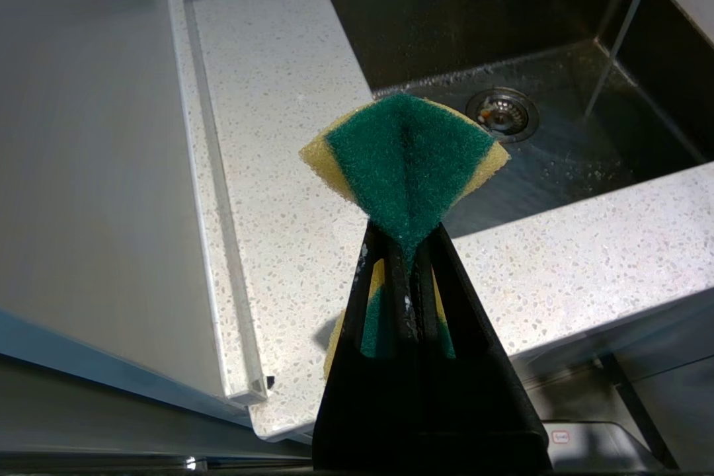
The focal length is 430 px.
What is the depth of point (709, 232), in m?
0.352
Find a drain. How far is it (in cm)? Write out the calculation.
Pixel: (502, 110)
Endpoints: (480, 92), (531, 134)
Span in the image = √((531 − 480)² + (134 − 92)²) = 66 px
True span ≈ 11.4 cm
Depth = focal length × true span / span in the image = 430 × 11.4 / 66 = 74.3 cm
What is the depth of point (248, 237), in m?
0.358
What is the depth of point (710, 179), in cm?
37.7
